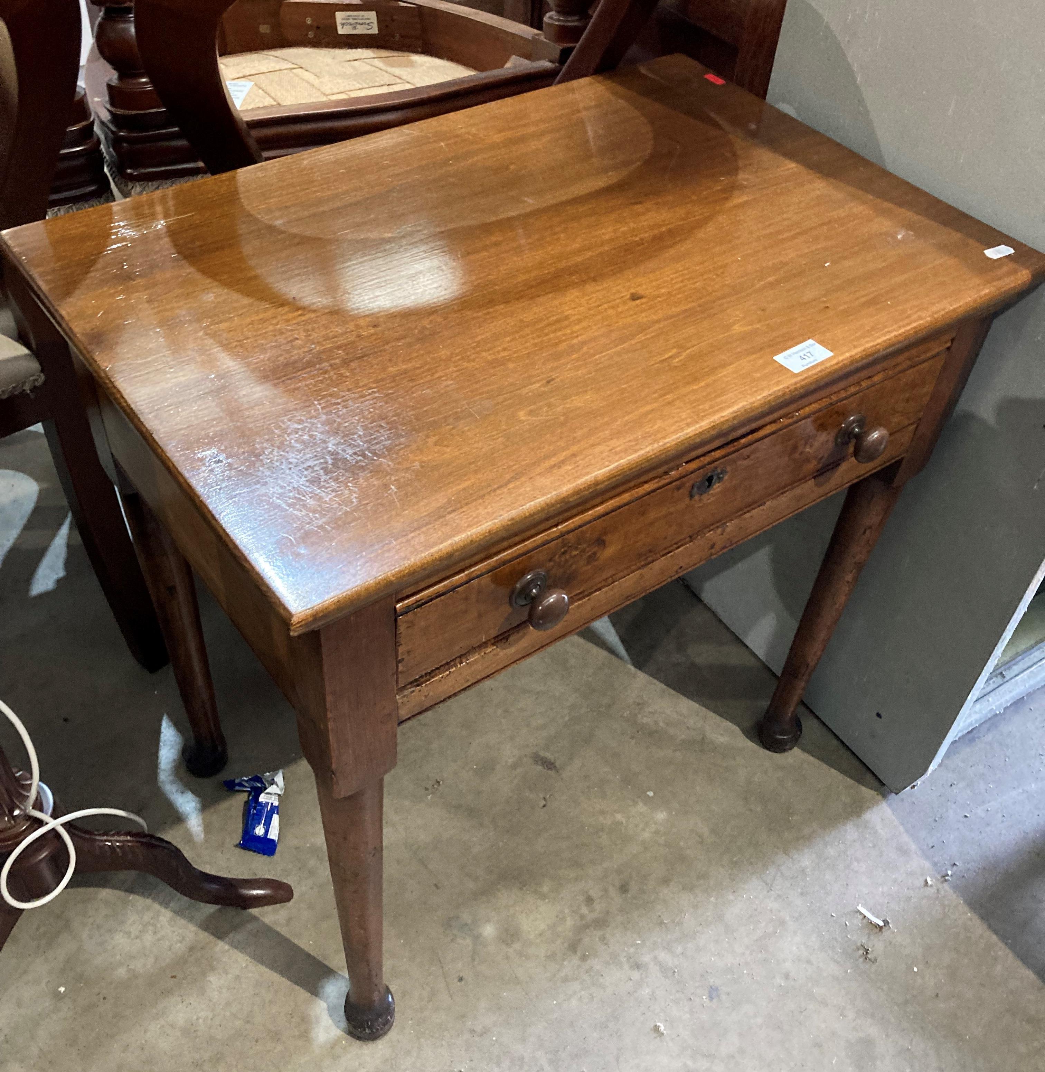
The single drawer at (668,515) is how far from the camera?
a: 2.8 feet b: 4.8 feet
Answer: b
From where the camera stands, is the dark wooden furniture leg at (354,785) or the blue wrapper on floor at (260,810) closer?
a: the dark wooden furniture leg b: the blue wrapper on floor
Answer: a
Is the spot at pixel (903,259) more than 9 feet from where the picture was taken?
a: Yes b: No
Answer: b
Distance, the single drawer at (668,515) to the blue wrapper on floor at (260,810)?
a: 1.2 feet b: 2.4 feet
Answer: b
